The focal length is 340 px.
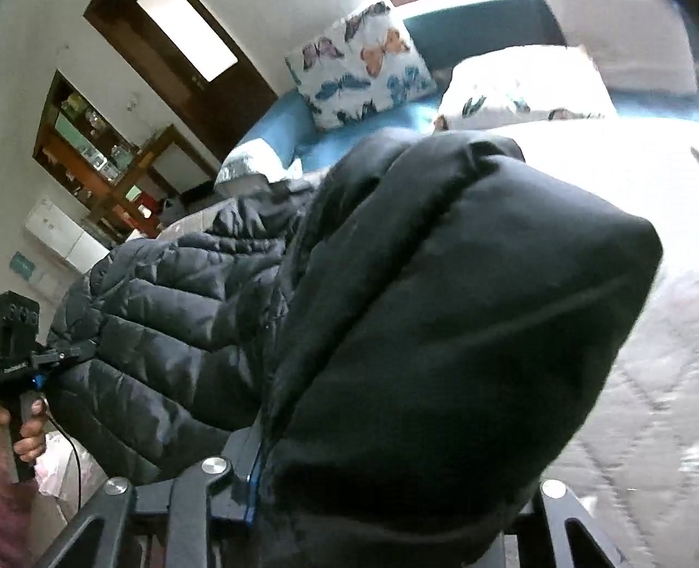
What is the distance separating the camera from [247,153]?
47.71 inches

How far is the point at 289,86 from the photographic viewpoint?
171.9 centimetres

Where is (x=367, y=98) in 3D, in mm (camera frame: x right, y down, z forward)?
(90, -840, 1348)

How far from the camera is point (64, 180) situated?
2.762 meters

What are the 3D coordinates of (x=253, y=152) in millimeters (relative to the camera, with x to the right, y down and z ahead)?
(-368, -521, 1210)

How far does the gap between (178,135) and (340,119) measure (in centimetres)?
159.7

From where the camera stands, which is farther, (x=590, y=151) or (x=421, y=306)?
(x=590, y=151)

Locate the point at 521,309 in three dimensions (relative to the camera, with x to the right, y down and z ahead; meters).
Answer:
(0.030, 0.004, 0.053)

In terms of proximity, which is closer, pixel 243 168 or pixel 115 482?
pixel 115 482

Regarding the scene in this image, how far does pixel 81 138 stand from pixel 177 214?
62.41 inches

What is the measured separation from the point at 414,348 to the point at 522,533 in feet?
0.201

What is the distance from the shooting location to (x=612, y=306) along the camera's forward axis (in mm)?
46

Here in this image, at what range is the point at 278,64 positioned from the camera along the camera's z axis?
5.268ft

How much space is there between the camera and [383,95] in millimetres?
1319

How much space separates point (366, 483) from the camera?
2.28 inches

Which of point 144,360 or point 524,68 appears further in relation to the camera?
point 524,68

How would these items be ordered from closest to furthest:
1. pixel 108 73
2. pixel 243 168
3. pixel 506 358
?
pixel 506 358 → pixel 243 168 → pixel 108 73

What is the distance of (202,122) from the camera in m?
2.206

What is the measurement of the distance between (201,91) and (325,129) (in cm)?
141.8

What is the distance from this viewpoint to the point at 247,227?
30.7cm

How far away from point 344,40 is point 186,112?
4.962 ft

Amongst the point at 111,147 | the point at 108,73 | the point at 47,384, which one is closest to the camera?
the point at 47,384

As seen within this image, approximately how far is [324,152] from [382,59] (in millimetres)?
519
